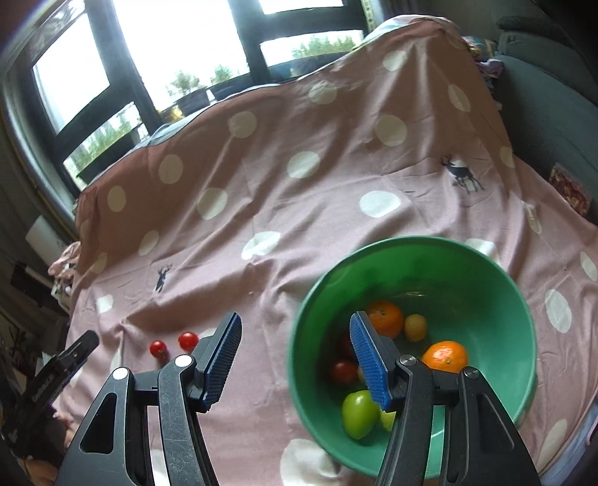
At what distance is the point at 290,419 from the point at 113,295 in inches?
17.65

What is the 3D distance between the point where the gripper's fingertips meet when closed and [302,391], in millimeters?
62

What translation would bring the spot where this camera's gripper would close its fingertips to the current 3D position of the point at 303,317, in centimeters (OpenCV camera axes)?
(0.3, 1.2, 4.9)

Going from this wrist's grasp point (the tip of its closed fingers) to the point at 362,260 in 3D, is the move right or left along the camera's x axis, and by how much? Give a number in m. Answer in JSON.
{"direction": "right", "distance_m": 0.059}

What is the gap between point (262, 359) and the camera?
228 mm

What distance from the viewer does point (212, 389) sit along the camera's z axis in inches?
2.66

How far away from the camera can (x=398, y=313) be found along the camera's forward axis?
0.651ft

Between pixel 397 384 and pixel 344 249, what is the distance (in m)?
0.231

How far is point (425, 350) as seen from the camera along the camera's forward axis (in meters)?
0.191

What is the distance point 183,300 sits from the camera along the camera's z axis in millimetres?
289

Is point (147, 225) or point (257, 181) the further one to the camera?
point (147, 225)

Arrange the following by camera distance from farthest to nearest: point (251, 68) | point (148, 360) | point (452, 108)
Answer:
point (251, 68) > point (452, 108) > point (148, 360)

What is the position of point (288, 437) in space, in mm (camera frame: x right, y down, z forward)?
(-9, 169, 166)

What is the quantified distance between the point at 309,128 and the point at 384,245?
356 millimetres

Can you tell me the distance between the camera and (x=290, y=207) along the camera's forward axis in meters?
0.394

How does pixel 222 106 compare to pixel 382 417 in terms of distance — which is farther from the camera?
pixel 222 106

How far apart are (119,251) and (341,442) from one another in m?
0.618

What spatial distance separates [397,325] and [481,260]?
0.332 ft

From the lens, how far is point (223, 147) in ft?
1.460

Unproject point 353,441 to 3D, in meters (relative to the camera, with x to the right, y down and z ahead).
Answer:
(0.045, 0.153, 0.141)

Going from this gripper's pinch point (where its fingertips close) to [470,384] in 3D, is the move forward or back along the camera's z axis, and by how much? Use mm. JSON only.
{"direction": "back", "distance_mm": 76}

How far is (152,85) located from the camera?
2.355ft

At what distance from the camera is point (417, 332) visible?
7.47 inches

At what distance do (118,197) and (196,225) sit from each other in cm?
28.6

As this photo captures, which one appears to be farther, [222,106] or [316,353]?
[222,106]

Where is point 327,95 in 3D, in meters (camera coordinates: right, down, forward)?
(0.064, -0.356, 0.416)

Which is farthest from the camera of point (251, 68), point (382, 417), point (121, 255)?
point (251, 68)
